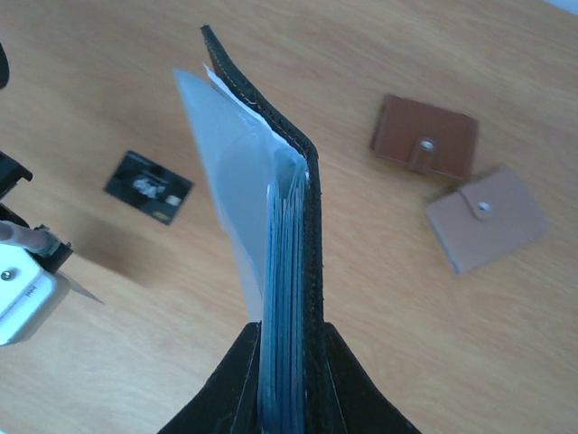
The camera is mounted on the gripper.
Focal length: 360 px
Q: Give the 3D distance separating the black card at pixel x=141, y=183 and the brown wallet at pixel x=490, y=217. Give it in centimetres.
A: 36.6
Q: ok so the black card at pixel x=141, y=183 or the brown wallet at pixel x=490, y=217, which is the big one
A: brown wallet
Q: Can you tell whether the black card at pixel x=141, y=183 is broader than 4 cm?
A: yes
Q: From this vantage point, how far off is the brown wallet at pixel x=490, y=217 (centimetres)?
A: 35.6
Q: narrower than 3.8 cm, the brown wallet at pixel x=490, y=217?
A: no
